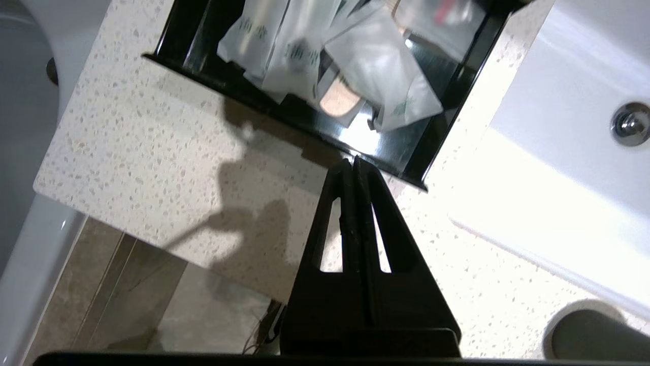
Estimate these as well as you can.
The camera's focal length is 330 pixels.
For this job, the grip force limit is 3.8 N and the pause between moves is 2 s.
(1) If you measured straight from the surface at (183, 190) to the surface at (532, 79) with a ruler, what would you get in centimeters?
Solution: 41.1 cm
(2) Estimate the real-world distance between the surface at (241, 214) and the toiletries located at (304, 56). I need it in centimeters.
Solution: 13.6 cm
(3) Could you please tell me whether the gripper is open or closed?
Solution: The gripper appears to be closed, with its fingertips together.
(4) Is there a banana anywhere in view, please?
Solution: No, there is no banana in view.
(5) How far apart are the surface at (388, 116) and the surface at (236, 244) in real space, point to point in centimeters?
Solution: 16.2 cm
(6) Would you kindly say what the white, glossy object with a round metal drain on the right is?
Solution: It is a sink basin.
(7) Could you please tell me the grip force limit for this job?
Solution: The grip force limit is 3.8 N.
